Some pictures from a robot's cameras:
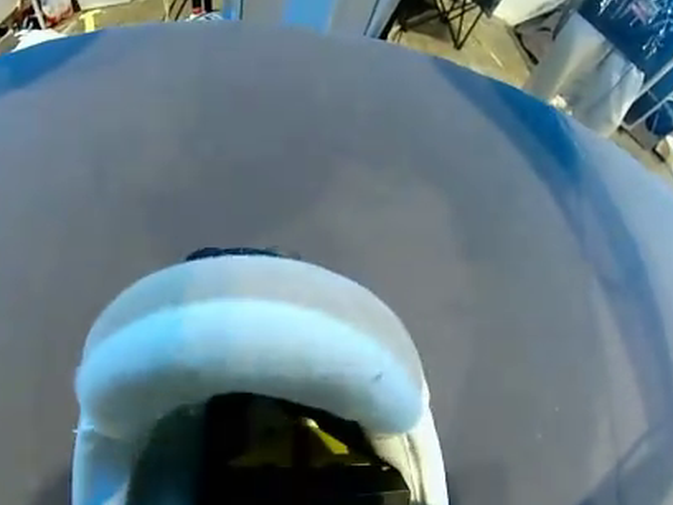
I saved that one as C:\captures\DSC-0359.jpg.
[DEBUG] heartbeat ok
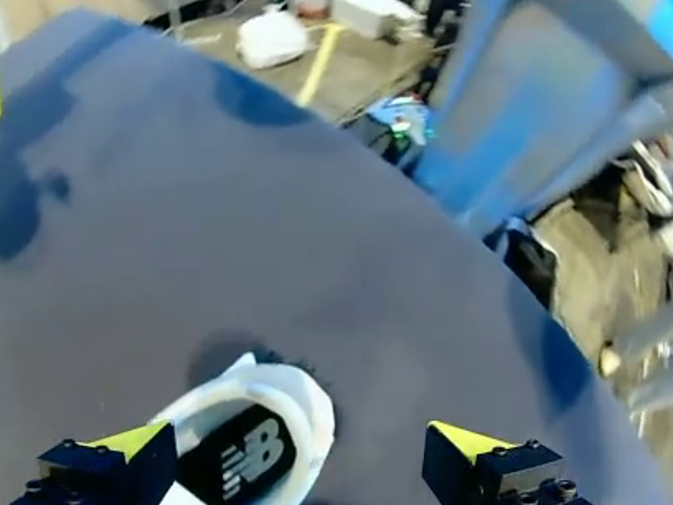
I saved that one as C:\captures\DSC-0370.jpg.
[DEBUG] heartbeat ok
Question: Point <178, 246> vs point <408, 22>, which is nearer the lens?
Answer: Point <178, 246>

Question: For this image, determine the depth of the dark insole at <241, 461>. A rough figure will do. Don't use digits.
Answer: Nineteen centimetres

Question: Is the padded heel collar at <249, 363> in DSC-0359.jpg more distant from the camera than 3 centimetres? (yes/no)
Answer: Yes

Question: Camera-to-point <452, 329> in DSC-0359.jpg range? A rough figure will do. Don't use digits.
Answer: Seventeen centimetres

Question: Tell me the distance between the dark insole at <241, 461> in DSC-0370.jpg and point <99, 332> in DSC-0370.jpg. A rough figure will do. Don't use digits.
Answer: Sixteen centimetres

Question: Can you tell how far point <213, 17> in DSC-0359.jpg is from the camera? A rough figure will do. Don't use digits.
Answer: Seventy-seven centimetres

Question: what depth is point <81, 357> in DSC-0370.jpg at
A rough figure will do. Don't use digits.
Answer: Twenty-two centimetres

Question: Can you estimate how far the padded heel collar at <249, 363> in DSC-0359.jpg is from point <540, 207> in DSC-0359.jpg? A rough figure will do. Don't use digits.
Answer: Twenty-four centimetres

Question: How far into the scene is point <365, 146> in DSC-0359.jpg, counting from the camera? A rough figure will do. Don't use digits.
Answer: Twenty centimetres

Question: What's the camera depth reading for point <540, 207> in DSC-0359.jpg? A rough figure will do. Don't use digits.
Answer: Twenty-two centimetres

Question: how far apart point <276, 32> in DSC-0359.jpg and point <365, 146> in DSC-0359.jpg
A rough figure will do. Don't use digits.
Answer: Thirteen centimetres

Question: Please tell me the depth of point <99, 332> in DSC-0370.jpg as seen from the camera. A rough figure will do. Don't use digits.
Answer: Twenty-three centimetres

